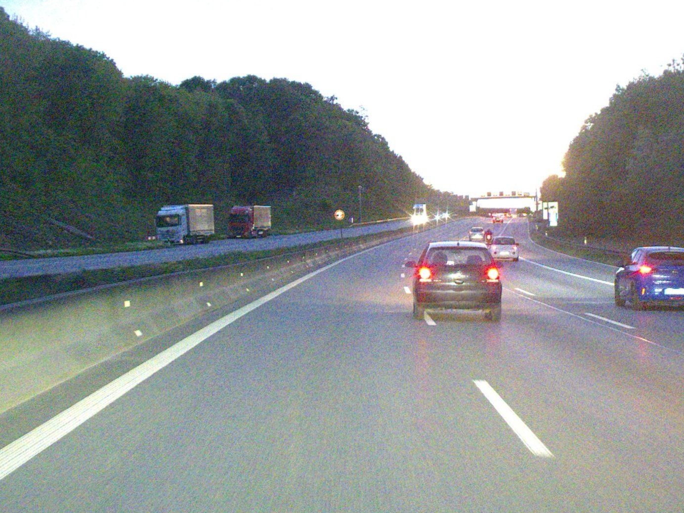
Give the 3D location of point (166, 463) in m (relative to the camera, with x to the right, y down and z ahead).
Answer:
(-1.19, 1.39, 11.46)

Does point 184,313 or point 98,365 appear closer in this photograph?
point 98,365

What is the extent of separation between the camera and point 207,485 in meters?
10.5

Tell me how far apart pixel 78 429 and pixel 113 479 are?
105 inches

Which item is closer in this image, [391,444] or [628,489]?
[628,489]

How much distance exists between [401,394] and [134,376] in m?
3.01

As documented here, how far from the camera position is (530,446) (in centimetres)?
1260

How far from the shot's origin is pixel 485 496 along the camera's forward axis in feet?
33.2

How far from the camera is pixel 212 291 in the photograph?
3273 cm

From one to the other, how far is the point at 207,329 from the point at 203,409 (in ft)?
38.5

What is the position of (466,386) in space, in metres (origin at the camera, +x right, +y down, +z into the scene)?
(1.29, 1.34, 17.56)

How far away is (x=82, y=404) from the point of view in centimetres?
1513

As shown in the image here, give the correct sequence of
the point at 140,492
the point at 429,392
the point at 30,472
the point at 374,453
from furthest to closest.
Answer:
the point at 429,392 → the point at 374,453 → the point at 30,472 → the point at 140,492

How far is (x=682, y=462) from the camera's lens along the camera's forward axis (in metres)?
11.8

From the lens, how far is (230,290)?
36354 millimetres

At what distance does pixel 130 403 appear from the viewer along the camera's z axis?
1536 cm

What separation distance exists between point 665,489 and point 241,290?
28.4 metres

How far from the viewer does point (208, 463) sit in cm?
1146

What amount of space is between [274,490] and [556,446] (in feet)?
10.2

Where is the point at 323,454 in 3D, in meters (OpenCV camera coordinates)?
(-0.13, 1.39, 12.01)

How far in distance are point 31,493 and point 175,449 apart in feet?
7.72

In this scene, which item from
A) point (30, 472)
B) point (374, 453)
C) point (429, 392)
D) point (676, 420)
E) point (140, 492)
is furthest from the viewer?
point (429, 392)

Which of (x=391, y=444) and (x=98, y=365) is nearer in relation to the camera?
(x=391, y=444)
